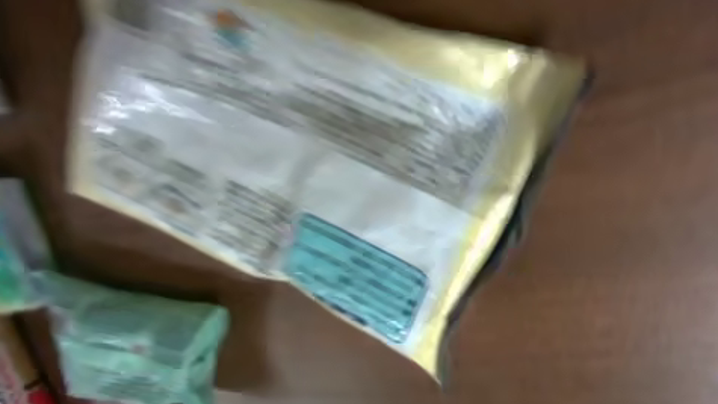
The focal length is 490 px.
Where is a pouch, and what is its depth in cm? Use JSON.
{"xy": [313, 150], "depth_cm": 19.9}
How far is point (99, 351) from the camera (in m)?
0.26
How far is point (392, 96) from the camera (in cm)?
18.3
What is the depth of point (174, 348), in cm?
25.1
